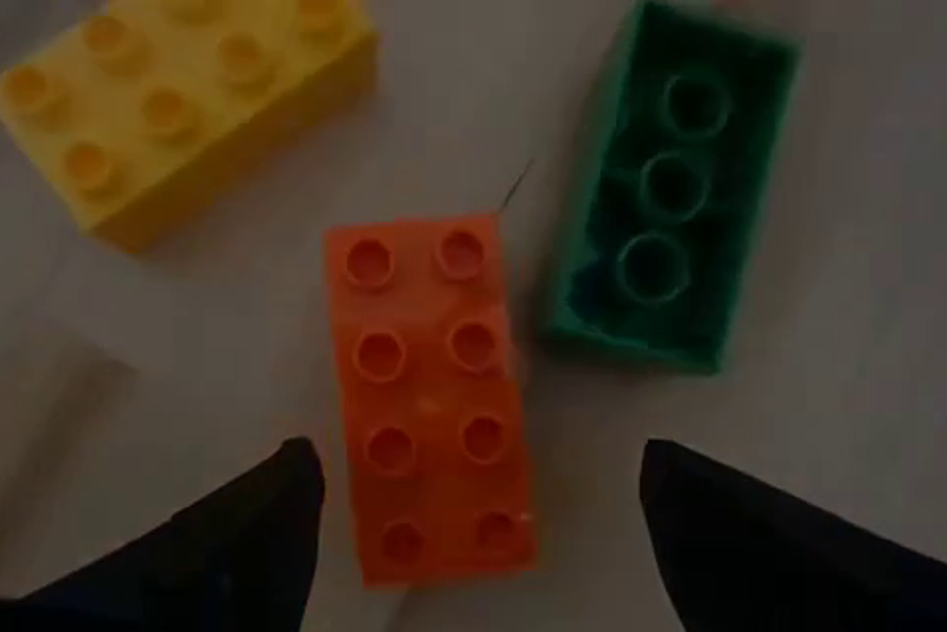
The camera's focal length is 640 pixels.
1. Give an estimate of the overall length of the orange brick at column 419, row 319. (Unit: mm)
about 63 millimeters
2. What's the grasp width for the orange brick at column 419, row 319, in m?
about 0.03 meters
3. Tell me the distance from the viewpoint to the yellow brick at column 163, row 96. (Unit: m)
about 0.11 meters
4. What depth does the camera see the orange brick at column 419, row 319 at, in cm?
about 11 centimeters
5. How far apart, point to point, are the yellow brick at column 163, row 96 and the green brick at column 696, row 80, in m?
about 0.10 meters
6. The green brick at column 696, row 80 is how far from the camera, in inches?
about 5 inches
